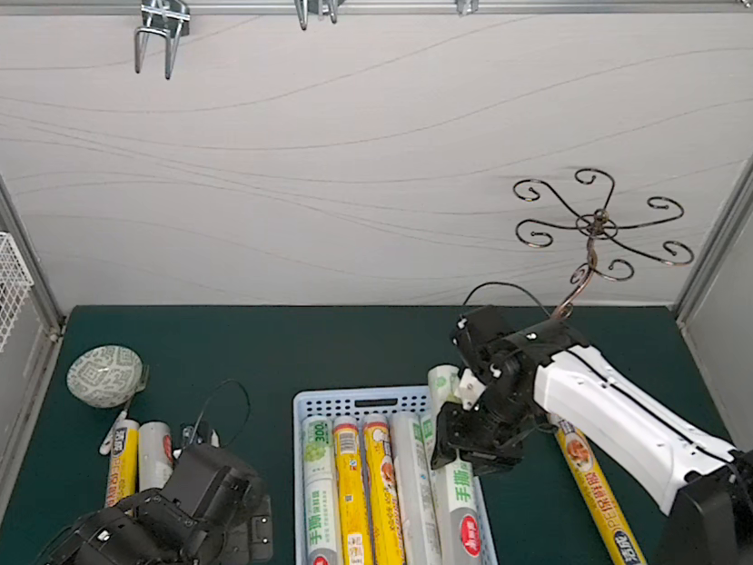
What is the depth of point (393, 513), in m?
0.935
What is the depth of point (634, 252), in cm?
86.7
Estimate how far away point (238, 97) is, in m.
0.936
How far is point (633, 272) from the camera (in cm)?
82.3
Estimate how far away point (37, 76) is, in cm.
93.4
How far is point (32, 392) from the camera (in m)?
1.169
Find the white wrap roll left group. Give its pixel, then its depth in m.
(410, 458), 0.981 m
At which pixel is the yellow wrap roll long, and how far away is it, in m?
(351, 482), 0.963 m
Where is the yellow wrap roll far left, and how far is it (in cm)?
(124, 436), 101.3 cm
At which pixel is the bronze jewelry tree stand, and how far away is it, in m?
(596, 224), 0.904 m
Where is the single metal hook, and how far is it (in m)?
(467, 1), 0.797 m
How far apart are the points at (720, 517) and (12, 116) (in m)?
1.010
